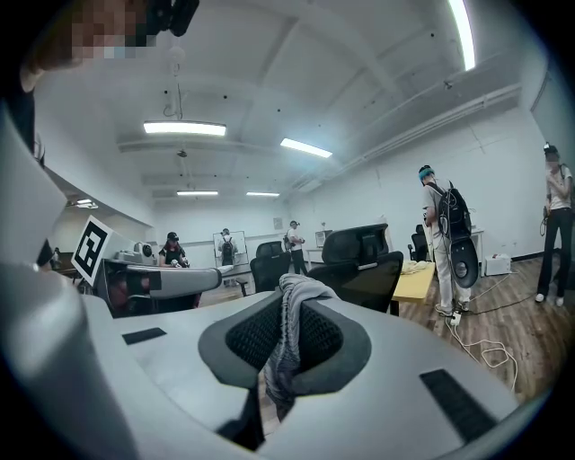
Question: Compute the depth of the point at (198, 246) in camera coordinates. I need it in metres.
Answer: 4.596 m.

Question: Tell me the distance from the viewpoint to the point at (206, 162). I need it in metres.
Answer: Somewhere near 3.289 m.

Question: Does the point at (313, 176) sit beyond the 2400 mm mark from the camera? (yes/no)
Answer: Yes

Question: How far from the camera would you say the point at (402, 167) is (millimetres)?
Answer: Looks like 2437 mm.

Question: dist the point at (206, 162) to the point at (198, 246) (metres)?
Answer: I get 3.098 m.

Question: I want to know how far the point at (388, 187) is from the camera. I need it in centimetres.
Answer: About 281.9 cm.

